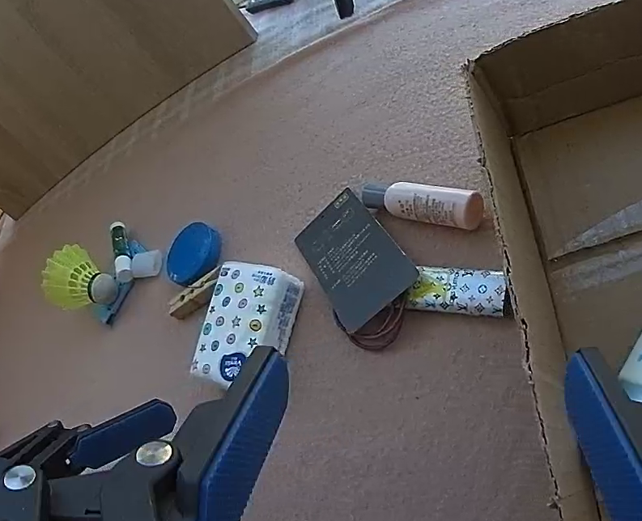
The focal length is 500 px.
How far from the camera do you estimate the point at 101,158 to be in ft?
1.96

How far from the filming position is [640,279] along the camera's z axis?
0.613 ft

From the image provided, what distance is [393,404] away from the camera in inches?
9.47

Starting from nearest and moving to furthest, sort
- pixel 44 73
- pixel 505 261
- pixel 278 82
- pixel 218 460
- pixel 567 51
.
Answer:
pixel 218 460 < pixel 505 261 < pixel 567 51 < pixel 278 82 < pixel 44 73

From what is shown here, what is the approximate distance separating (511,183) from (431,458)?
13.4 cm

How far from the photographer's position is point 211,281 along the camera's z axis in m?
0.34

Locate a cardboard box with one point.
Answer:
(503, 182)

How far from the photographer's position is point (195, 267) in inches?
14.07

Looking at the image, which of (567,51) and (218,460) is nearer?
(218,460)

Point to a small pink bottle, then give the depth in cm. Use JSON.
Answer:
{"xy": [430, 204], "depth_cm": 25.3}

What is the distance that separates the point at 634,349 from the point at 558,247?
68mm

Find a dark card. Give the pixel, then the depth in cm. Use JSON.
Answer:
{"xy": [353, 267], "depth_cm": 27.8}

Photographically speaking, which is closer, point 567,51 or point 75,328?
point 567,51

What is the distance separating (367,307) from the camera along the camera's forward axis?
258 millimetres

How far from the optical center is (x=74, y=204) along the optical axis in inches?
23.34

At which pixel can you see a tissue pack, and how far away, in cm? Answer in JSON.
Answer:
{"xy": [248, 324], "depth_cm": 28.0}

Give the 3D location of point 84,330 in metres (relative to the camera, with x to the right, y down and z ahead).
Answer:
(-0.233, 0.070, 0.448)

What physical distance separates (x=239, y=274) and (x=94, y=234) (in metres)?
0.30

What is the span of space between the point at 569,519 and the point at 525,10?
0.31m

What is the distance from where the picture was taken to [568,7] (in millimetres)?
274

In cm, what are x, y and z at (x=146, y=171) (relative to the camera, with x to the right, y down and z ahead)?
(-18.6, -8.9, 49.7)
